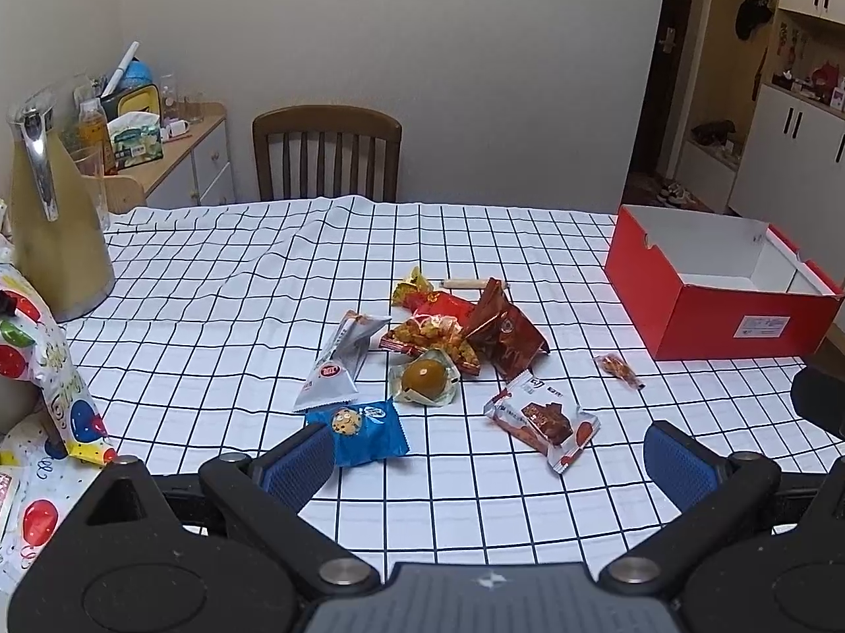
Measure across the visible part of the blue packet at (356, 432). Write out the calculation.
True size ≈ 5.1 cm
Edges: (351, 404), (363, 463)
Size in pixels = √((363 − 351)² + (463 − 404)²) = 60 px
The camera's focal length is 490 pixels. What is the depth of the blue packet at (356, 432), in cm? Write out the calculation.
Depth = focal length × true size ÷ size in pixels = 490 × 5.1 ÷ 60 = 41.6 cm
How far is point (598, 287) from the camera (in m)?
0.69
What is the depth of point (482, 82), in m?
1.35
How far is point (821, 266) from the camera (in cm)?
203.2
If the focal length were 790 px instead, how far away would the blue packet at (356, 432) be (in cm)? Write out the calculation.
Depth = focal length × true size ÷ size in pixels = 790 × 5.1 ÷ 60 = 67.1 cm
